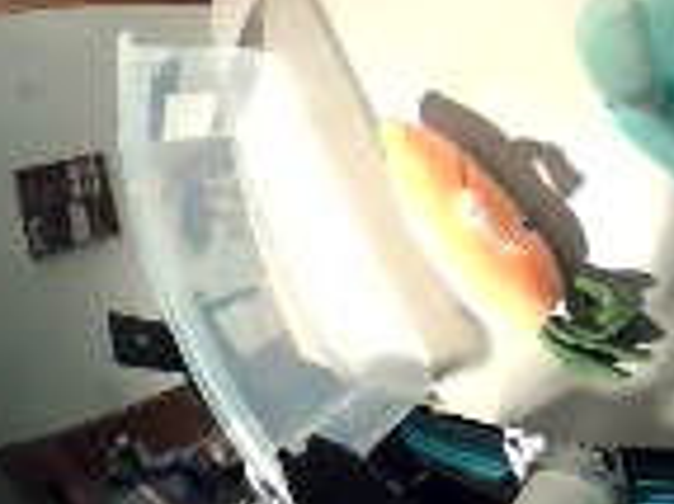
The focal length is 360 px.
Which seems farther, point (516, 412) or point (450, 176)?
point (516, 412)

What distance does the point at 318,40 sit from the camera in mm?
328

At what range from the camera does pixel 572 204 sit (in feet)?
0.576

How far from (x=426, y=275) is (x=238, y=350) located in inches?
6.30

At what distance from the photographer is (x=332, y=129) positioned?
350 mm

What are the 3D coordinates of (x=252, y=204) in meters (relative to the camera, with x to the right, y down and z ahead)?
(-0.073, -0.037, 0.323)

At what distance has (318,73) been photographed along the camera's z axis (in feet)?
1.124

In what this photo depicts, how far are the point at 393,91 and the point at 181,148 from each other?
0.603 feet

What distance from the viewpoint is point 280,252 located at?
1.062 feet

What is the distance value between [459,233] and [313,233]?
18.1cm

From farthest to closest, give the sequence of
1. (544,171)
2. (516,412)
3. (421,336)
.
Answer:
(421,336) → (516,412) → (544,171)

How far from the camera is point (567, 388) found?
0.235 m

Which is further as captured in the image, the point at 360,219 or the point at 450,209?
the point at 360,219

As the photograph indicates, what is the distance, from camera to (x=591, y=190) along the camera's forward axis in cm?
16.2

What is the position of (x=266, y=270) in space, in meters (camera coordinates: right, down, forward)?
(-0.057, 0.016, 0.312)

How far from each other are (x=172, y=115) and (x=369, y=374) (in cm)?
27.6

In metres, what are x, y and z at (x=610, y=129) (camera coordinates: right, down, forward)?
(0.138, -0.057, 0.139)

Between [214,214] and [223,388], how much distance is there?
12.9cm

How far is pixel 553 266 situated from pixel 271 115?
0.992 feet

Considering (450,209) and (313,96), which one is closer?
(450,209)

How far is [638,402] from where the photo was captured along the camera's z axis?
18.9cm

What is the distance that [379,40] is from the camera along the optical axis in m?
0.258

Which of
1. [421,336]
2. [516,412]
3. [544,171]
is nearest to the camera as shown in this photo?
[544,171]
